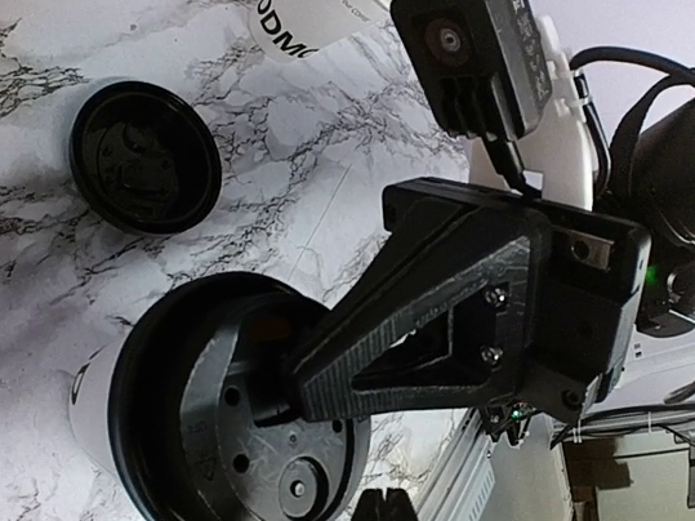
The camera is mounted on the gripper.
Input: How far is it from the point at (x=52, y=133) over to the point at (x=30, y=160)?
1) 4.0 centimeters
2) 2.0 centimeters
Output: 2
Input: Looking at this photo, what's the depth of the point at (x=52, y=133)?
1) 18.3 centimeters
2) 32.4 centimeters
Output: 1
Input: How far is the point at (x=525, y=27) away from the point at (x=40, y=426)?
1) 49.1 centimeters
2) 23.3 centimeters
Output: 2
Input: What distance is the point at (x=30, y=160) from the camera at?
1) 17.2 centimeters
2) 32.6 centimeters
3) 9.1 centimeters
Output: 1
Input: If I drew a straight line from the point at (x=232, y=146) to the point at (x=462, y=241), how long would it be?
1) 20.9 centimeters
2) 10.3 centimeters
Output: 1
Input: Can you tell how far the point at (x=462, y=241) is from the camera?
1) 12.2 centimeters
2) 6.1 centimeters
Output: 1
